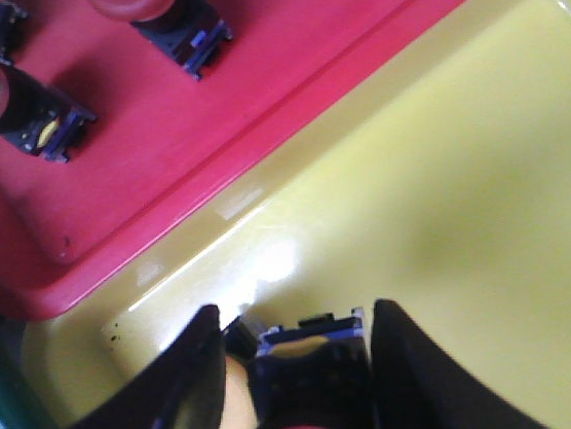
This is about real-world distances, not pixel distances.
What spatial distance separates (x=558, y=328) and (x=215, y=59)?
21.1 cm

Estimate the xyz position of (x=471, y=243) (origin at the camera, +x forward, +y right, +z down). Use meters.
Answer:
(0.243, 0.090, 0.014)

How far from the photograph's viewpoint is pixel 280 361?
0.358ft

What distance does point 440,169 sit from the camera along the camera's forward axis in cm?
24.7

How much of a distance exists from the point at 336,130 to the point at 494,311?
11.4cm

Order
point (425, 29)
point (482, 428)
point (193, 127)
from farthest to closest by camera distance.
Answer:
point (193, 127)
point (425, 29)
point (482, 428)

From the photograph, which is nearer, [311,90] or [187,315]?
[311,90]

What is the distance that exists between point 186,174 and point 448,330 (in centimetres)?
15.1

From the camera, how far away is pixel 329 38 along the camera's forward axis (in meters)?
0.253

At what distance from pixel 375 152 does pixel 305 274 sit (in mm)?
70

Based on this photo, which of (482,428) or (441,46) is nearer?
(482,428)

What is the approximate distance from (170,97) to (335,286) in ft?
0.424

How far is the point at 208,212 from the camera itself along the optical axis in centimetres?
23.8

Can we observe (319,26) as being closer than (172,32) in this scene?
No

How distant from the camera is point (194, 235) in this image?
0.245 m

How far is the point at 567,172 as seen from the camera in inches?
9.40

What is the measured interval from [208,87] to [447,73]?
120 millimetres

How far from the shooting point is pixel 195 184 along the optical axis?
0.231 meters

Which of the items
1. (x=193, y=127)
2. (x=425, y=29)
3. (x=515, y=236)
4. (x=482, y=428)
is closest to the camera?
(x=482, y=428)

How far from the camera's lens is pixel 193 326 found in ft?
0.335

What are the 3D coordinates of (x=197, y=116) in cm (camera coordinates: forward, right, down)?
(26.3, -4.6, -5.1)

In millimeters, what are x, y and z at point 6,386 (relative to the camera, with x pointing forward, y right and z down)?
(206, -111, 68)

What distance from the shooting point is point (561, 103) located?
0.240m
